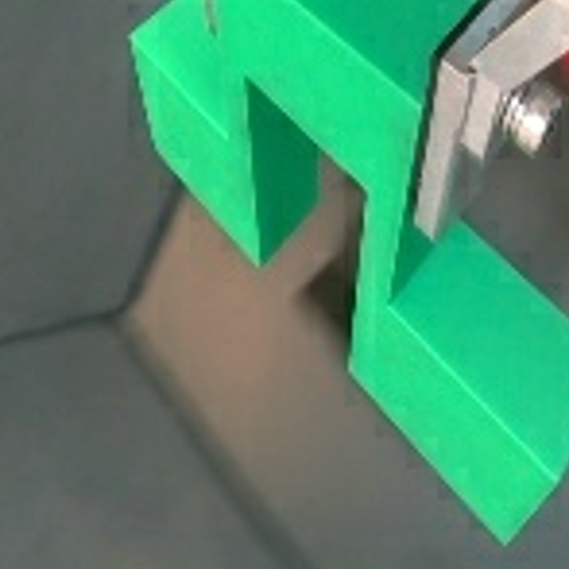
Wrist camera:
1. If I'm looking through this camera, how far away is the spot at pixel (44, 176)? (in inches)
Maybe 19.8 inches.
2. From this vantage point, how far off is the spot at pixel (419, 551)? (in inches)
Around 17.6 inches.
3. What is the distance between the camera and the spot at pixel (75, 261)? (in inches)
Estimated at 21.3 inches.
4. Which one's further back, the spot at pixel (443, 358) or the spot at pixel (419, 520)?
My answer is the spot at pixel (419, 520).
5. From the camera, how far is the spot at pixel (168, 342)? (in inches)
Around 21.8 inches.
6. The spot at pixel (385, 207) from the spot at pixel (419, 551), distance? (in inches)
About 14.0 inches, straight-line.
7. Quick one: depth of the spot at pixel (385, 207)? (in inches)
About 5.4 inches.
